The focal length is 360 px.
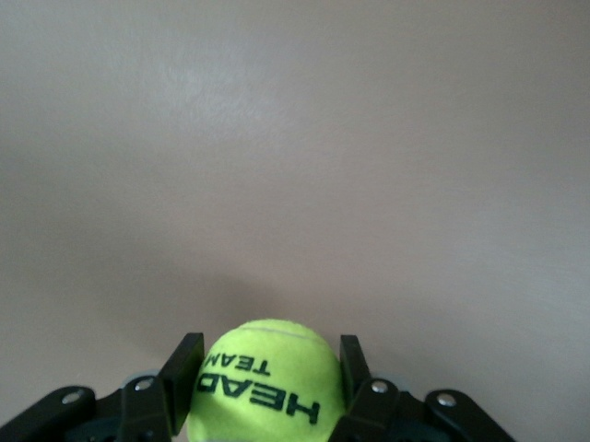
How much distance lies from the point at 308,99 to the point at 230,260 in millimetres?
104

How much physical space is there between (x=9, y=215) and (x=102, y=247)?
0.201 ft

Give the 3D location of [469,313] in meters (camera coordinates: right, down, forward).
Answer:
(0.099, 0.052, 0.204)

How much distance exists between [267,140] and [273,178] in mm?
22

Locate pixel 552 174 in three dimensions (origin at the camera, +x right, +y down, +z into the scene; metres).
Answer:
(0.146, -0.027, 0.201)

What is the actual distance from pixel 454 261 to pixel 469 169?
5.4cm

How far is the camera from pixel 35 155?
0.214m

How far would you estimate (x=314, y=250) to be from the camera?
0.681 ft

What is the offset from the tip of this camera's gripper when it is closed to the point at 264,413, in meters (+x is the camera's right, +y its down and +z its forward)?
(0.000, 0.005, -0.045)

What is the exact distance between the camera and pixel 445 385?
0.673 feet

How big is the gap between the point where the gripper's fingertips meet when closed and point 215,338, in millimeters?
61

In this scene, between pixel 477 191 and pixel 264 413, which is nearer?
pixel 264 413

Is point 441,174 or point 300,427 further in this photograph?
point 441,174

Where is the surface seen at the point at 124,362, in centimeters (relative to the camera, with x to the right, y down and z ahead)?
(-10.4, 8.4, 21.3)

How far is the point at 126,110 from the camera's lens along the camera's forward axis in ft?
0.695

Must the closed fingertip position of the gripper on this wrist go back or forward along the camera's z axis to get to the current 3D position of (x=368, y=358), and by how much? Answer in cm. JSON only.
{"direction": "forward", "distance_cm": 4.3}

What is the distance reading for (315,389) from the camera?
127 millimetres

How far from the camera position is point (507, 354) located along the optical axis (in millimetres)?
203

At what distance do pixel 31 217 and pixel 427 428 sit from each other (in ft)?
0.777

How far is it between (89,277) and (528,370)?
26.3 centimetres

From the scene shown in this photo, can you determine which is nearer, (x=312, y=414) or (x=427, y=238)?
(x=312, y=414)

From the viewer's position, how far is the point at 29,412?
0.330ft

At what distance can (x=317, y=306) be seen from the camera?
0.682 ft

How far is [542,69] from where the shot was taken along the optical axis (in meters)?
0.201

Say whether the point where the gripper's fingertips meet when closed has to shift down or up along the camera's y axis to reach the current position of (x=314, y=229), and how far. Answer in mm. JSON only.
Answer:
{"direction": "up", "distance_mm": 56}
